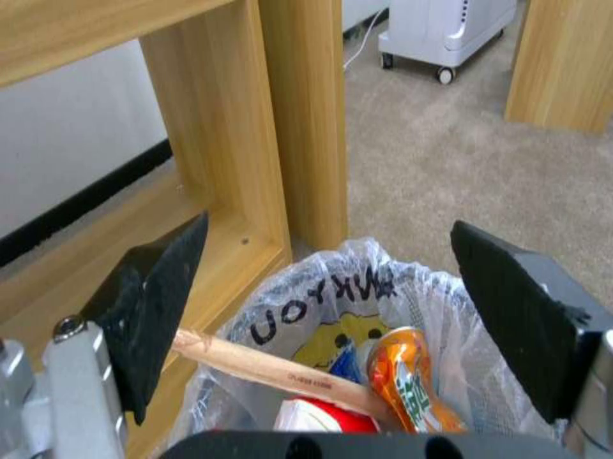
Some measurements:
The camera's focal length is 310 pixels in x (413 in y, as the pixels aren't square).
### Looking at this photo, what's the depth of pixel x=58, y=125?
Estimated at 77.6 centimeters.

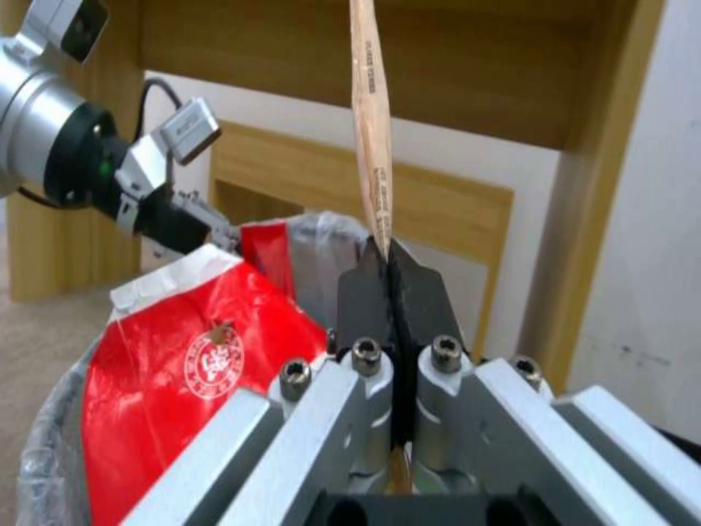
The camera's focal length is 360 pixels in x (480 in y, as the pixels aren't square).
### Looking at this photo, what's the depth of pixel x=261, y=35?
Estimated at 102.4 centimeters.

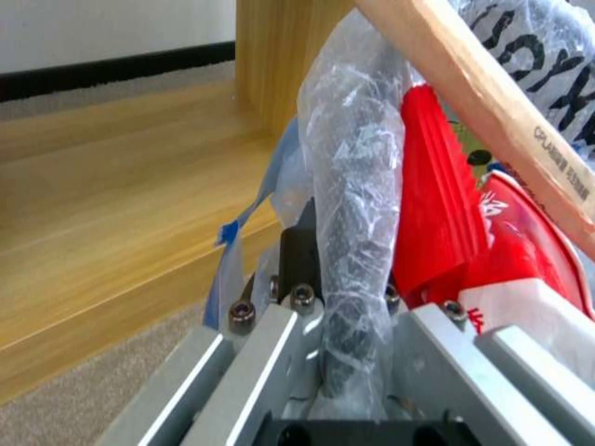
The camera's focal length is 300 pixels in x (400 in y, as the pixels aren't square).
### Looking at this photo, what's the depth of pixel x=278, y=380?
Estimated at 7.9 centimeters.

